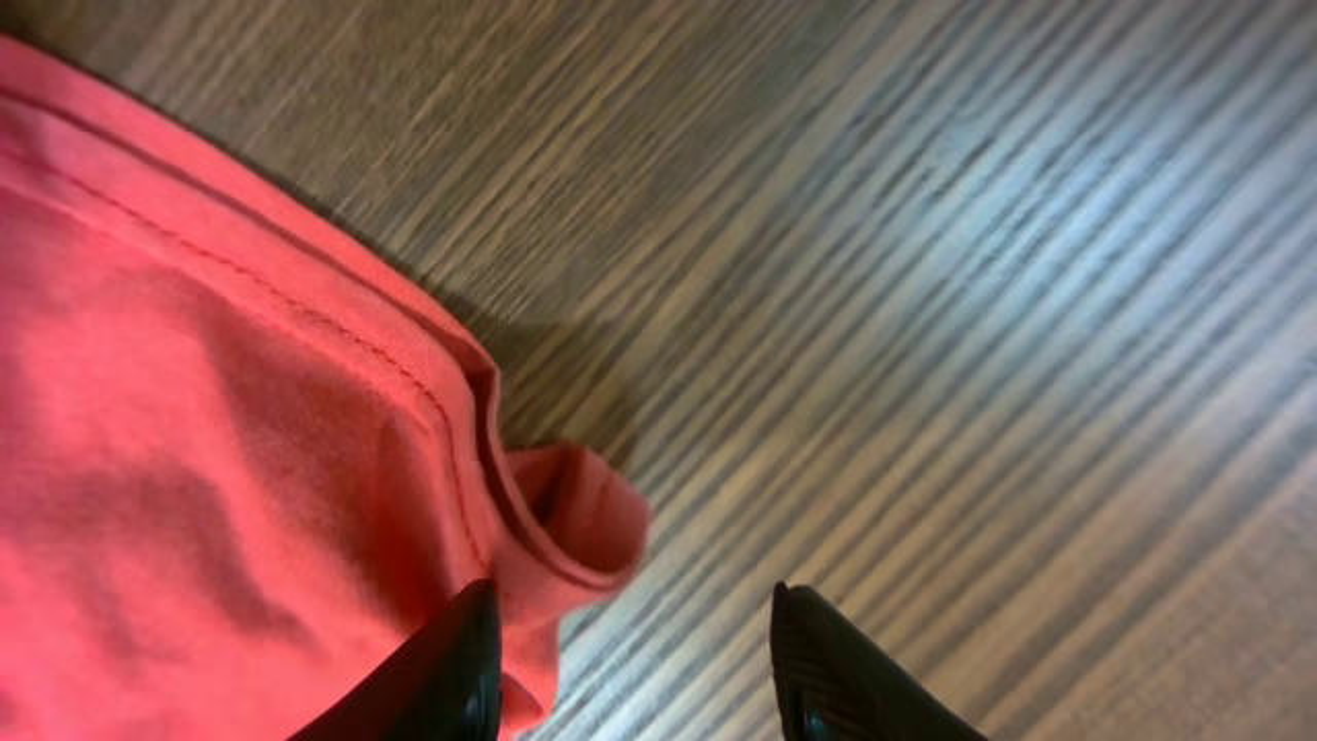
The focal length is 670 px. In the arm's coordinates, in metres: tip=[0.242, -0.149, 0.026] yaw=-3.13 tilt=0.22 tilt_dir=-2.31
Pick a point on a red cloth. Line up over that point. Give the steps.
Red cloth: at (268, 490)
Spot straight below the gripper: (623, 500)
Offset right in the image ≈ -0.065 m
Offset up in the image ≈ 0.006 m
Image right, in the arm's axes = (cos(yaw), sin(yaw)) = (cos(-3.13), sin(-3.13)) = (-1.000, -0.012)
Image up, in the arm's axes = (-sin(yaw), cos(yaw)) = (0.012, -1.000)
Move = offset right × image right + offset up × image up = -0.065 × (-1.000, -0.012) + 0.006 × (0.012, -1.000) = (0.065, -0.005) m
Goal = tip + move = (0.242, -0.149) + (0.065, -0.005) = (0.307, -0.154) m
Distance to move = √(0.065² + (-0.005)²) = 0.065 m
Lined up before the move (within 0.02 m)? 0.065 ≥ 0.02, so no
